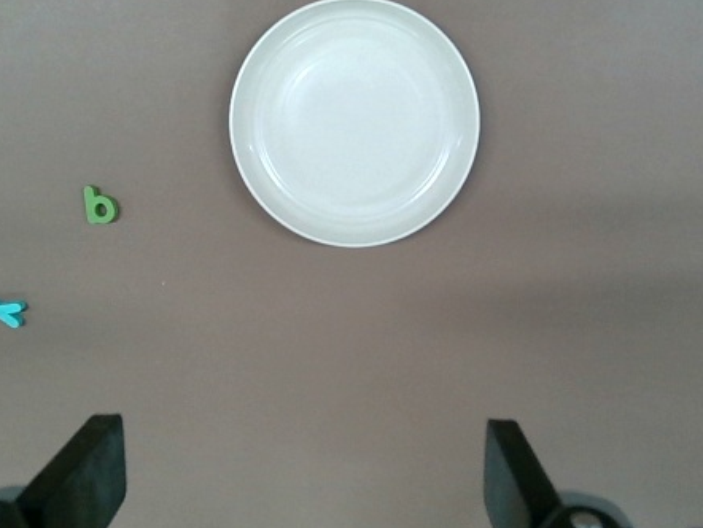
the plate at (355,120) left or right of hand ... Right
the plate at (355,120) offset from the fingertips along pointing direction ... 0.36 metres
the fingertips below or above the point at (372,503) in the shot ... Above
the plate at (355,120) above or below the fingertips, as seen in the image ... Above
